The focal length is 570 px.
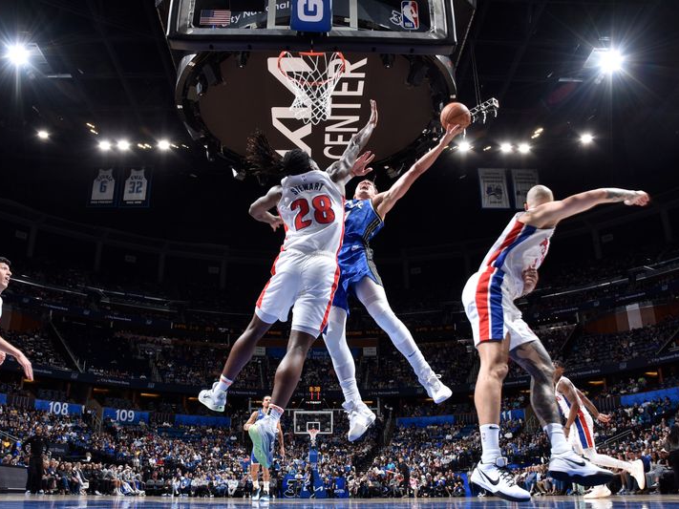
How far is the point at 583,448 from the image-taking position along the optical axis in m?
7.69

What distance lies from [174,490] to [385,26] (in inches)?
734

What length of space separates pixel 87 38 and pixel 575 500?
16.9m

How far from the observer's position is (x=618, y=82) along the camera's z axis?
63.8 ft

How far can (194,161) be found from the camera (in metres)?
23.4

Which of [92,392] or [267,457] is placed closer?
[267,457]

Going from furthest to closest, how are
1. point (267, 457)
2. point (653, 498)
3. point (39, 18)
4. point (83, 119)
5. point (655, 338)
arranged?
point (655, 338)
point (83, 119)
point (39, 18)
point (653, 498)
point (267, 457)

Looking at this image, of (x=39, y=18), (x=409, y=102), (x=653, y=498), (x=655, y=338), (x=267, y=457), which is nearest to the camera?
(x=267, y=457)

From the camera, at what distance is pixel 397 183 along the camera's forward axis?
5488 millimetres

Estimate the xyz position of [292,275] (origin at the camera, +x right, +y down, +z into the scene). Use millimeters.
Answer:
(-334, 149, 4019)

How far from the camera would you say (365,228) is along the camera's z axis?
5811 millimetres

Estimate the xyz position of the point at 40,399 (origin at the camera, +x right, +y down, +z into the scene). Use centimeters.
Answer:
(-1420, 690, 2649)

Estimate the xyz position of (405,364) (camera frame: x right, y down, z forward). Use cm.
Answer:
(401, 670, 3470)

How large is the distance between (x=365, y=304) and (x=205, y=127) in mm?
6965

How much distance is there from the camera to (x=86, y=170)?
88.8 feet

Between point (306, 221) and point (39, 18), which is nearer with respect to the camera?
point (306, 221)

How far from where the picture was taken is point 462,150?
2185 centimetres

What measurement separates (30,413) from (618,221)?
104 feet

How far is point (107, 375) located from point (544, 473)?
22.6 m

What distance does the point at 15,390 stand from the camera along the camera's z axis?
26.0 metres

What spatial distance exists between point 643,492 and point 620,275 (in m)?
20.9

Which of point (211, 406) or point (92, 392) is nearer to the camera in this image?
point (211, 406)

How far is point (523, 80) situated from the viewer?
18703 mm
